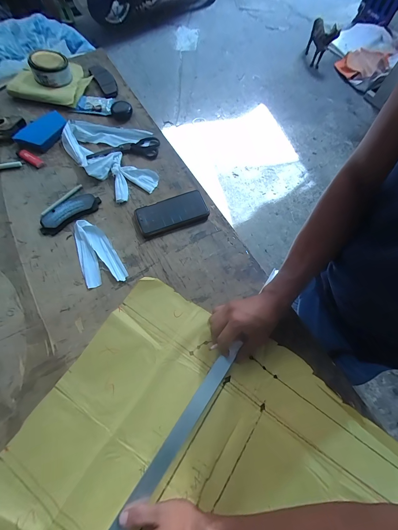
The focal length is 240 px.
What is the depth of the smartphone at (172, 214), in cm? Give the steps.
Edge pixels: (137, 225), (205, 203)
Real size across the line of sight ≈ 16.9 cm
Size in pixels = √((205 − 137)² + (225 − 203)²) = 71 px
Distance = focal length × real size / size in pixels = 240 × 16.9 / 71 = 57.1 cm
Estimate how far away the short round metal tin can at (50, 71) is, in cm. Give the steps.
Edge pixels: (30, 68), (70, 68)
Real size across the line of sight ≈ 11.8 cm
Size in pixels = 70 − 30 = 40 px
Distance = focal length × real size / size in pixels = 240 × 11.8 / 40 = 70.8 cm
